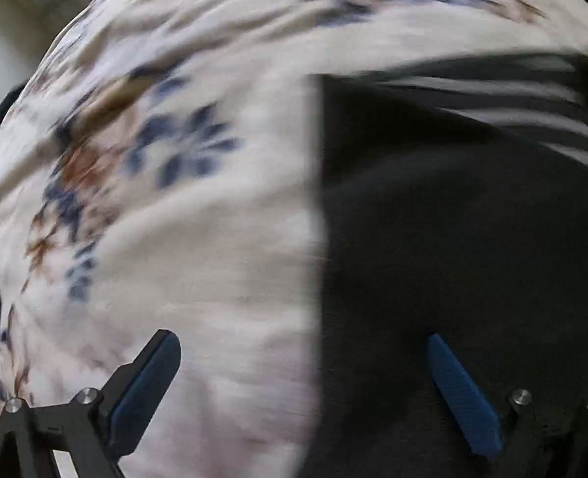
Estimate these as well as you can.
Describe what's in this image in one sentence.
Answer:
A two-fingered gripper is over a dark cloth item with pale stripes, which lies on a cream fabric with a blue and brown floral print.
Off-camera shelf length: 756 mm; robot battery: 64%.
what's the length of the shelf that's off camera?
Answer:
756 mm
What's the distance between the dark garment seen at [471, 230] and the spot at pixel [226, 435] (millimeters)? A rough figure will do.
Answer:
125 millimeters
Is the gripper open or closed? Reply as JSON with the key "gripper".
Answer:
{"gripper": "open"}
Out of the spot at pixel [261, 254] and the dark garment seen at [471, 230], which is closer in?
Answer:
The dark garment seen at [471, 230]
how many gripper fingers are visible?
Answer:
Two fingers
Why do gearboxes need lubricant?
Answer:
Lubricant reduces friction and wear between the gear teeth and helps carry heat away.
